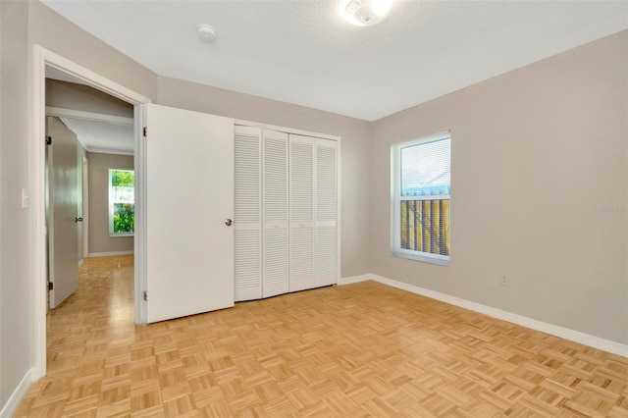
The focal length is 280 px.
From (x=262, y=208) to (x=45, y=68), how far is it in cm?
219

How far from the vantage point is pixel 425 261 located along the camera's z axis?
3604 mm

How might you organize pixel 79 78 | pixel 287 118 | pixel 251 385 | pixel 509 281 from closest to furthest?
1. pixel 251 385
2. pixel 79 78
3. pixel 509 281
4. pixel 287 118

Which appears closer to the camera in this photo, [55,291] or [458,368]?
[458,368]

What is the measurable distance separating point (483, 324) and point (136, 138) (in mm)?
3859

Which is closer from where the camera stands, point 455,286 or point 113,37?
point 113,37

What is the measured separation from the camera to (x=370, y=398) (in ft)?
5.37

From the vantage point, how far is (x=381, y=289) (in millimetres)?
3852

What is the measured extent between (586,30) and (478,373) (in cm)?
269

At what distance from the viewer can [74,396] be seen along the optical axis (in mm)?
1648

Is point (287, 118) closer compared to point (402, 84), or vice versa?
point (402, 84)

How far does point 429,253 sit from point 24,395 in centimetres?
392

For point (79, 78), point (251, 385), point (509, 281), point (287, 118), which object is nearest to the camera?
point (251, 385)

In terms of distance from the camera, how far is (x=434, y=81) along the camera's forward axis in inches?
118

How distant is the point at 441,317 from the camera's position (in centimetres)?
288

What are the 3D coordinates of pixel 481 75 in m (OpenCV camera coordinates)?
(1.72, -1.38, 2.85)

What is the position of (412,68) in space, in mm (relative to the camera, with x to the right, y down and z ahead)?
(962, -1374, 2709)

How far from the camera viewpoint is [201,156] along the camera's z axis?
2.91 meters

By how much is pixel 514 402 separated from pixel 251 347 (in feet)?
5.85

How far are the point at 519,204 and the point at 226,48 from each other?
10.2 feet

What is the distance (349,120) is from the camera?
4242 millimetres

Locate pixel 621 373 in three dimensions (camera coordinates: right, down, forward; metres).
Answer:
(2.12, 1.13, 1.91)

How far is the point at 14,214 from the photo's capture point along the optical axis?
1.61 m
